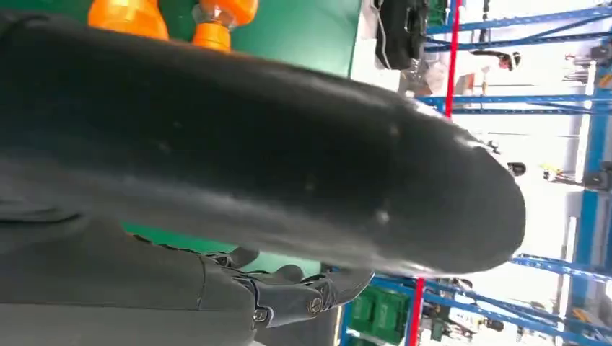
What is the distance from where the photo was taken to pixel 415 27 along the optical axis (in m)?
1.229

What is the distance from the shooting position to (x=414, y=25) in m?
1.230

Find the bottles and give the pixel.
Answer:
(134,17)

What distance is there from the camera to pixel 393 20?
46.21 inches
